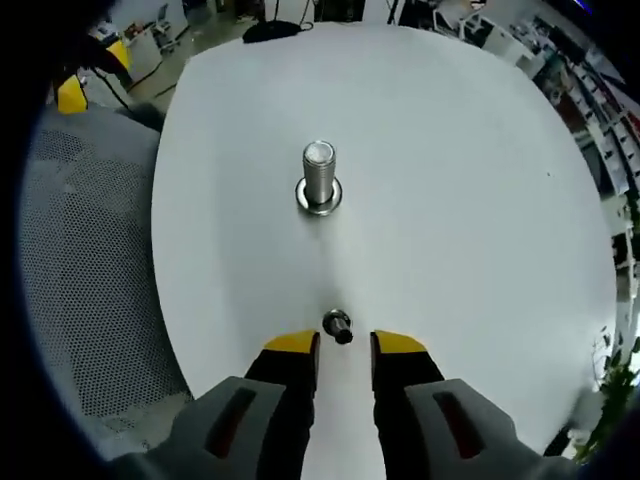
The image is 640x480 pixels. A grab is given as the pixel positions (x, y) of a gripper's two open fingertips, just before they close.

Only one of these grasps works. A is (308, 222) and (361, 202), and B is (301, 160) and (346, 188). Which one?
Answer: B

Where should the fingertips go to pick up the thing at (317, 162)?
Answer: [[289, 181], [349, 181]]

